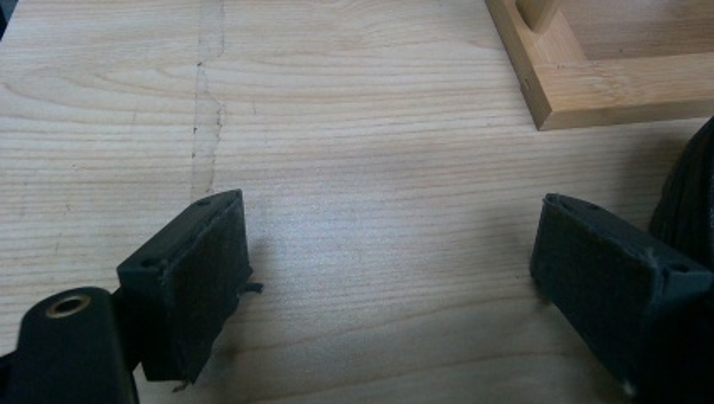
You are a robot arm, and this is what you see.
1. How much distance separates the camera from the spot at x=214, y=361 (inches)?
3.6 inches.
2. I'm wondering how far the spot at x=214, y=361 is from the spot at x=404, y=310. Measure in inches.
1.9 inches.
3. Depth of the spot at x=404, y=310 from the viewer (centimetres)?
9.6 centimetres.
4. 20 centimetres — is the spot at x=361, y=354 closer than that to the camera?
Yes.
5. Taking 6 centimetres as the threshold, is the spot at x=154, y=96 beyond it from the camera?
Yes.
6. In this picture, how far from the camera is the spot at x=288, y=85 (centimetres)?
13.2 centimetres.
